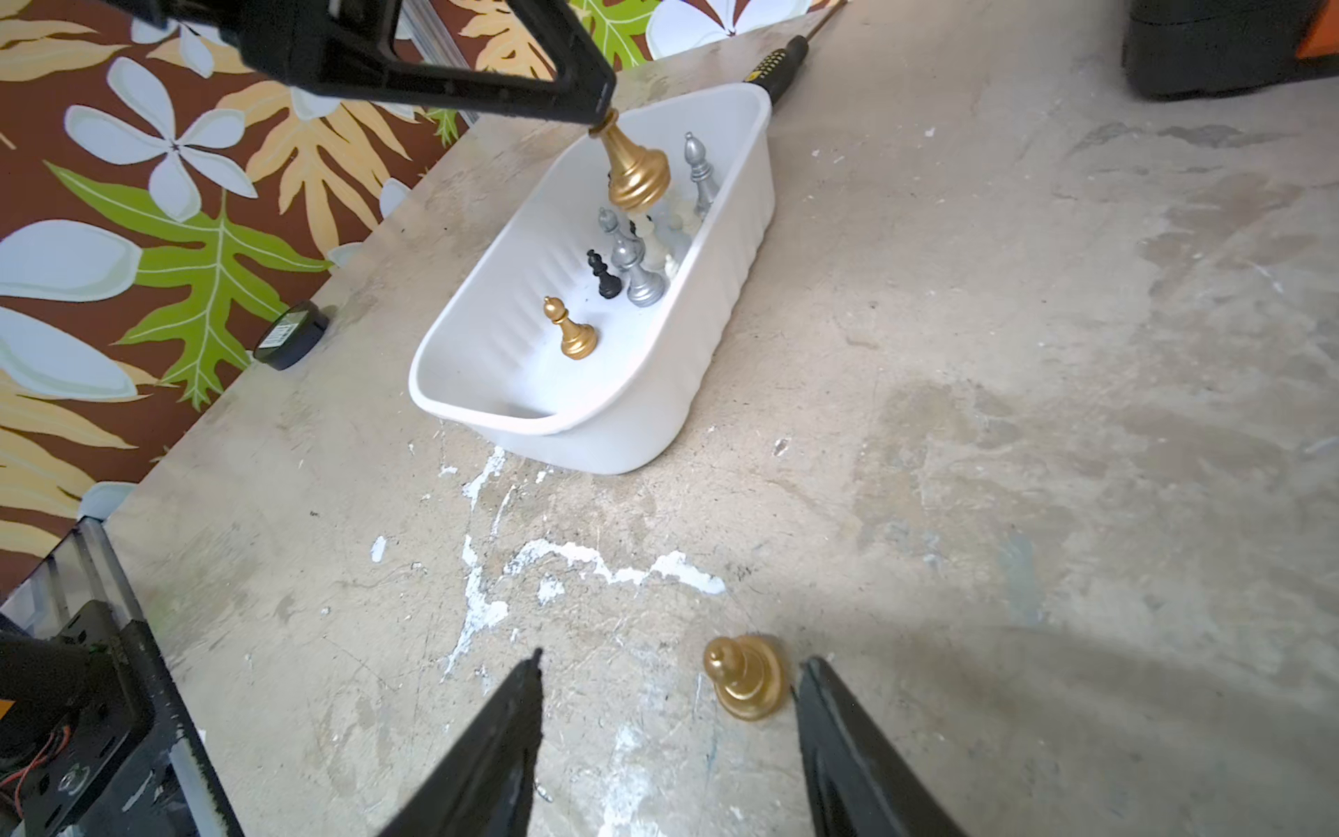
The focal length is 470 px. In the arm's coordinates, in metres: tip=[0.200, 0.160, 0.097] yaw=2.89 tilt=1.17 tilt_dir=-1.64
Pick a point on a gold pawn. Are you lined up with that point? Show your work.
Gold pawn: at (747, 677)
Going straight down, the gripper lands at: (775, 740)
Gap right in the image ≈ -0.004 m
Gap up in the image ≈ 0.015 m
Image right, in the arm's axes = (cos(yaw), sin(yaw)) = (cos(2.89), sin(2.89)) = (-0.969, 0.249)
Image up, in the arm's axes = (-sin(yaw), cos(yaw)) = (-0.249, -0.969)
Move = gap right × image right + gap up × image up = -0.004 × (-0.969, 0.249) + 0.015 × (-0.249, -0.969) = (0.000, -0.016) m
Target = tip + move = (0.200, 0.160) + (0.000, -0.016) = (0.200, 0.144) m
Distance to move = √(0.000² + (-0.016)²) = 0.016 m
Lined up (within 0.02 m)? 0.016 < 0.02, so yes
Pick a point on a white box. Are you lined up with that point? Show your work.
White box: at (653, 405)
Going straight down, the gripper lands at: (775, 740)
Gap right in the image ≈ -0.031 m
Gap up in the image ≈ 0.119 m
Image right, in the arm's axes = (cos(yaw), sin(yaw)) = (cos(2.89), sin(2.89)) = (-0.969, 0.249)
Image up, in the arm's axes = (-sin(yaw), cos(yaw)) = (-0.249, -0.969)
Move = gap right × image right + gap up × image up = -0.031 × (-0.969, 0.249) + 0.119 × (-0.249, -0.969) = (0.000, -0.123) m
Target = tip + move = (0.200, 0.160) + (0.000, -0.123) = (0.200, 0.037) m
Distance to move = √(0.000² + (-0.123)²) = 0.123 m
Lined up (within 0.02 m)? 0.123 ≥ 0.02, so no
